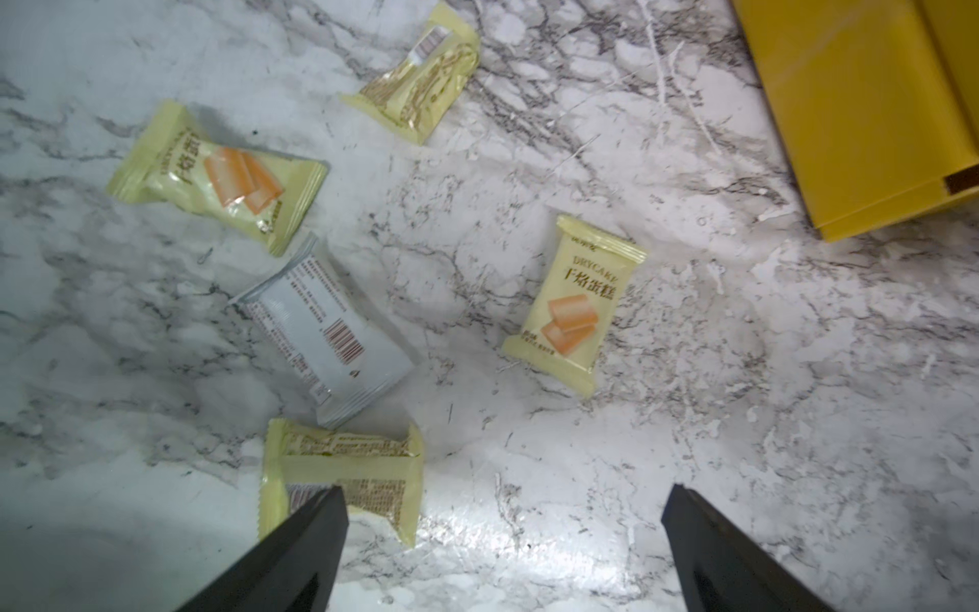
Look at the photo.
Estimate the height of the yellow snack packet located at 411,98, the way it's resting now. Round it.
I'd say 3 cm.

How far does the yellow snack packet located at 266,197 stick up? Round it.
It stands 3 cm high.

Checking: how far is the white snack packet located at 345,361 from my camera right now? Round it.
About 17 cm from the camera.

